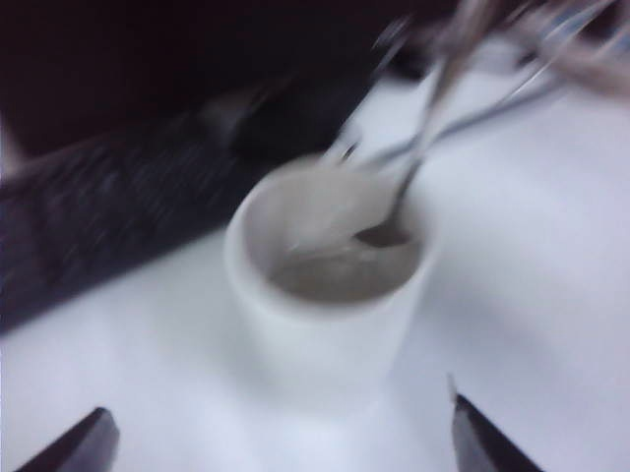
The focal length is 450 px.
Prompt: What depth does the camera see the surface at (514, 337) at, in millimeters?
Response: ~288 millimeters.

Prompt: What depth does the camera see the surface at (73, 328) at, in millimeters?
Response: ~298 millimeters.

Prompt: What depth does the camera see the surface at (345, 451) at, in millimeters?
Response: ~246 millimeters.

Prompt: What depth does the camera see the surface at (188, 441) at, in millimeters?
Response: ~252 millimeters.

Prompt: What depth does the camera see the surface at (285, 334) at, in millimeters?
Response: ~172 millimeters.

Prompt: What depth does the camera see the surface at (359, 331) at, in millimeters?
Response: ~167 millimeters.

